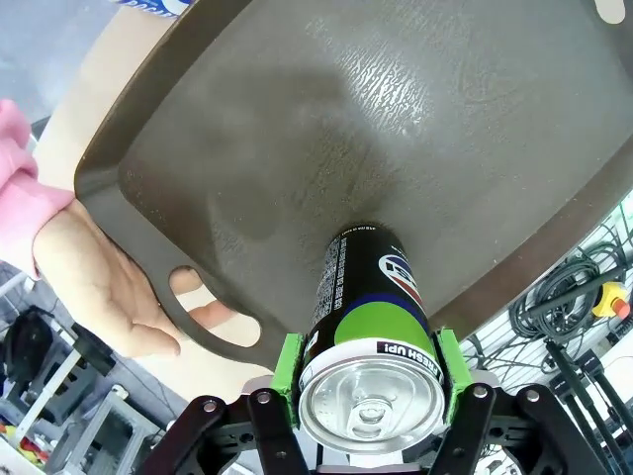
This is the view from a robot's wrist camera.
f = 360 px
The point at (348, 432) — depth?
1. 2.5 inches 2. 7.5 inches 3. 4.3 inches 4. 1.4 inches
3
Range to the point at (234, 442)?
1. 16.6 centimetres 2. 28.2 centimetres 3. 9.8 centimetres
3
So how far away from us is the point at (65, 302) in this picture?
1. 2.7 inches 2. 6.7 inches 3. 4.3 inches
2
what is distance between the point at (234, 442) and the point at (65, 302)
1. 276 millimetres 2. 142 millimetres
2
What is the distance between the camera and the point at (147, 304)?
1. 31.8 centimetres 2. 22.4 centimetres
2
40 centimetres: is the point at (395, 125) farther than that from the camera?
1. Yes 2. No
2
